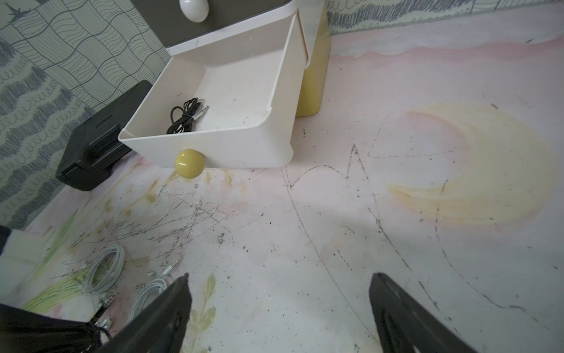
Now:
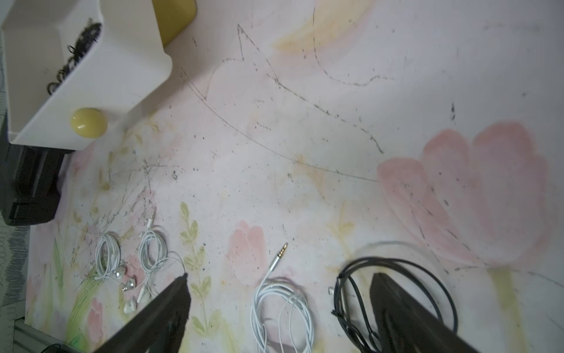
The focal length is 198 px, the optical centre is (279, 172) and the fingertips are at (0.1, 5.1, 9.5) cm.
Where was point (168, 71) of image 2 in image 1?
[285, 162]
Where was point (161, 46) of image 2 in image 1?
[289, 137]
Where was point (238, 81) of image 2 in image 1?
[333, 193]
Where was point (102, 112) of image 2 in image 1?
[205, 159]
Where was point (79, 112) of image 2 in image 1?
[189, 152]
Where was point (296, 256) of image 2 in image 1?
out of view
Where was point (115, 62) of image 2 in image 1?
[252, 141]
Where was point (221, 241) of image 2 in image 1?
out of view
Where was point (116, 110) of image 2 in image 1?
[216, 163]
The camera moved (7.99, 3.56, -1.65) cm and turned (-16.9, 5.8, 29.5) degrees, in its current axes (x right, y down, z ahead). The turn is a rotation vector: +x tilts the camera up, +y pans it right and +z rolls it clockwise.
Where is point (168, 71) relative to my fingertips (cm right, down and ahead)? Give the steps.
In image 1: (285, 162)
Lens distortion: small
Without the rotation = (285, 162) rotated by (16.9, -5.8, -29.5) degrees = (244, 107)
Parallax in x = 244 - 168 = 76 px
Pixels from centre = 244 - 279 = -35 px
Depth = (focal length · move right - pixels from centre · move ahead) / parallax = (198 · 7.99 - (-35) · (-1.65)) / 76 = (1582.02 - 57.75) / 76 = 1524.27 / 76 = 20.1 cm
Right of the camera ≈ -11.3 cm
Down from the camera ≈ -9.5 cm
Offset = (right, down, depth) - fingertips = (-11.3, -9.5, 20.1) - (0.1, 5.1, 9.5) = (-11.4, -14.6, 10.6) cm
Between the fingers? no
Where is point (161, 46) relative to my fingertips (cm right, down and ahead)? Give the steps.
In image 1: (289, 137)
Lens distortion: small
Without the rotation = (289, 137) rotated by (16.9, -5.8, -29.5) degrees = (233, 79)
Parallax in x = 233 - 161 = 72 px
Pixels from centre = 233 - 279 = -46 px
Depth = (focal length · move right - pixels from centre · move ahead) / parallax = (198 · 7.99 - (-46) · (-1.65)) / 72 = (1582.02 - 75.9) / 72 = 1506.12 / 72 = 20.9 cm
Right of the camera ≈ -12.6 cm
Down from the camera ≈ -12.4 cm
Offset = (right, down, depth) - fingertips = (-12.6, -12.4, 20.9) - (0.1, 5.1, 9.5) = (-12.7, -17.5, 11.4) cm
Between the fingers? no
